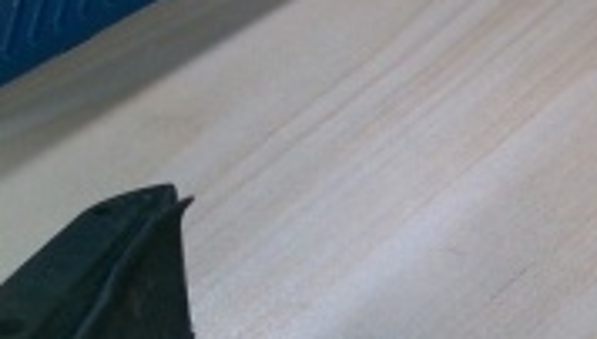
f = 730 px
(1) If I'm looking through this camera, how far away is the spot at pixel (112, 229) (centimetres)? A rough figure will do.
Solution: Roughly 9 cm.
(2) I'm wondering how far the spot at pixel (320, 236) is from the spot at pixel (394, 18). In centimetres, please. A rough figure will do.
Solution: Roughly 7 cm.
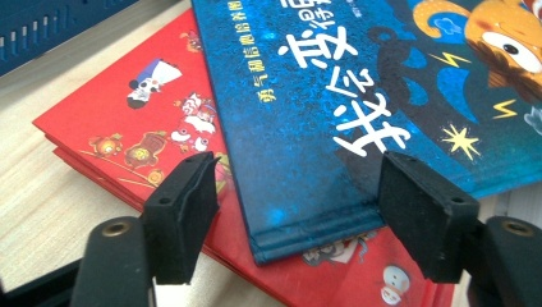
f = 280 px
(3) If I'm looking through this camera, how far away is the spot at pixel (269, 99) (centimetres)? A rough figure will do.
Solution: Roughly 13 cm.
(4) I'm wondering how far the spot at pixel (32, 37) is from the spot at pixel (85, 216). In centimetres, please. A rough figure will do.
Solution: Roughly 13 cm.
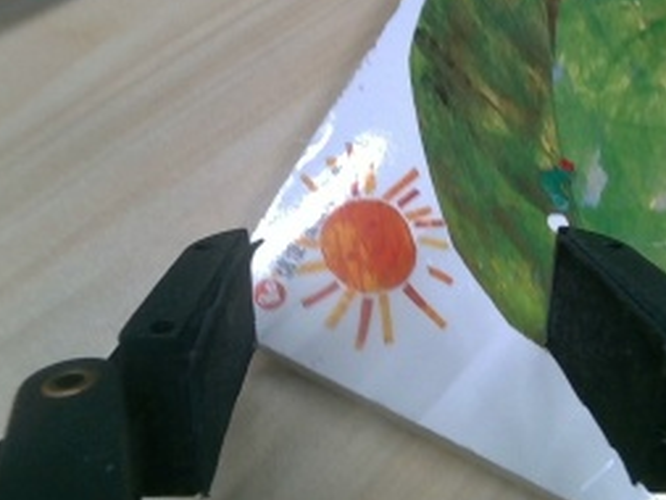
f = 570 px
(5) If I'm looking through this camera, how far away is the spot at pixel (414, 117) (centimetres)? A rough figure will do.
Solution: Roughly 15 cm.
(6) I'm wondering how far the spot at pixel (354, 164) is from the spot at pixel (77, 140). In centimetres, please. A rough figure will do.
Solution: Roughly 7 cm.
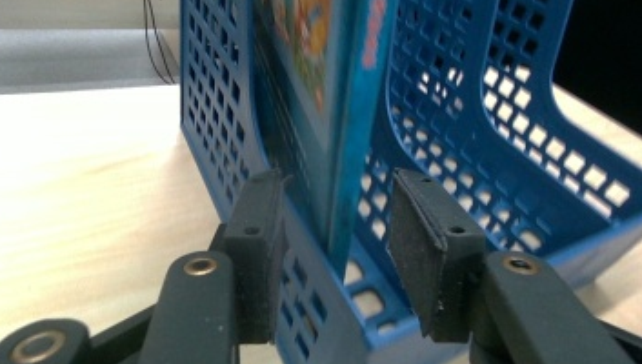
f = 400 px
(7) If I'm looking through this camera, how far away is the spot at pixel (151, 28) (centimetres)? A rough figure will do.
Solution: Roughly 134 cm.
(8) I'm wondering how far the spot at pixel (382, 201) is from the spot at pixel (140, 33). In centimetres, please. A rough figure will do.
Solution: Roughly 184 cm.
